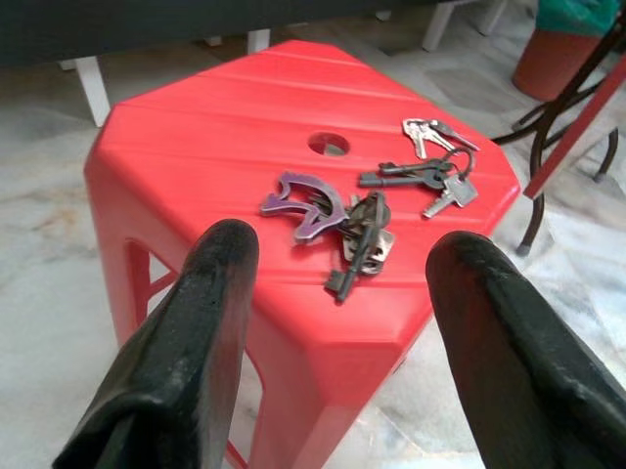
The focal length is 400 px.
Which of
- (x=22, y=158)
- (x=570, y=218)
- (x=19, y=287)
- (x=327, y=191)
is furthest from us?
(x=570, y=218)

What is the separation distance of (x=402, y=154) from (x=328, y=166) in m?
0.067

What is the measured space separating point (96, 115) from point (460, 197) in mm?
844

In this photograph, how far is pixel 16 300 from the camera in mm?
611

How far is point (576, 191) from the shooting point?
3.539 feet

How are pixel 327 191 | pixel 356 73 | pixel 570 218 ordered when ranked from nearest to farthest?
pixel 327 191
pixel 356 73
pixel 570 218

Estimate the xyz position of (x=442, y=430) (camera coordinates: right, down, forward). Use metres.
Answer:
(0.197, 0.313, 0.618)

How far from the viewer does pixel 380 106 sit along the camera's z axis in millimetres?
346

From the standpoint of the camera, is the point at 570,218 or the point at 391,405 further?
the point at 570,218

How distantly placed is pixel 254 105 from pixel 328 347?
20.2cm

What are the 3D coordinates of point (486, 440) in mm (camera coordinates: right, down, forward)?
(31, 38, 72)

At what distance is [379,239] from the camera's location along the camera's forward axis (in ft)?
0.763

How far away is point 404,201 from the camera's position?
0.905 feet

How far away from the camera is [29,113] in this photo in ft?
2.814

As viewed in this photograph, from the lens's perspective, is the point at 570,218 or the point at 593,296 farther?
the point at 570,218

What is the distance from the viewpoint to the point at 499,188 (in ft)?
1.021

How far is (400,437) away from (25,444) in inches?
20.34

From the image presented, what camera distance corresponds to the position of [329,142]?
31.3 centimetres

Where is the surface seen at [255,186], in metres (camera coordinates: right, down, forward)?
(-0.041, -0.031, 0.259)

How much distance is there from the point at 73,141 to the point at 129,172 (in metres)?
0.733

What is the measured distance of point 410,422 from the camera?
61.5cm

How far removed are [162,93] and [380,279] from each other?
21.7 centimetres

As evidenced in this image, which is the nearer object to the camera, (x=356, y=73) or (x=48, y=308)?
(x=356, y=73)
